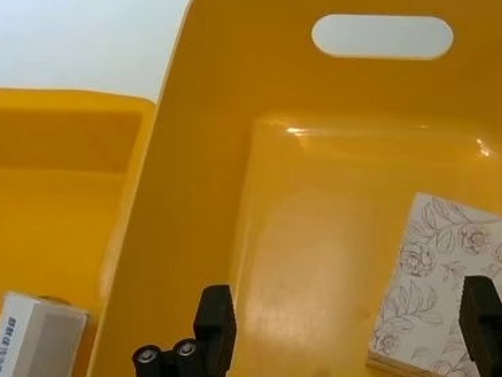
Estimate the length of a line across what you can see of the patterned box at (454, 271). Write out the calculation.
Real size ≈ 10.1 cm
Edges: (422, 376), (474, 208)
Apparent size = √((474 - 422)² + (376 - 208)²) = 176 px
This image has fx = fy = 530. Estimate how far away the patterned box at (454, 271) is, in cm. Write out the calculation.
Distance from the camera = focal length · real size / apparent size = 530 · 10.1 / 176 = 30.4 cm
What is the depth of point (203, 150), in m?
0.29
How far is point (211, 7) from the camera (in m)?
0.27
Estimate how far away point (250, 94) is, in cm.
33.7
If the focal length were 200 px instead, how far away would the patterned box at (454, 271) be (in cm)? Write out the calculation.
Distance from the camera = focal length · real size / apparent size = 200 · 10.1 / 176 = 11.5 cm
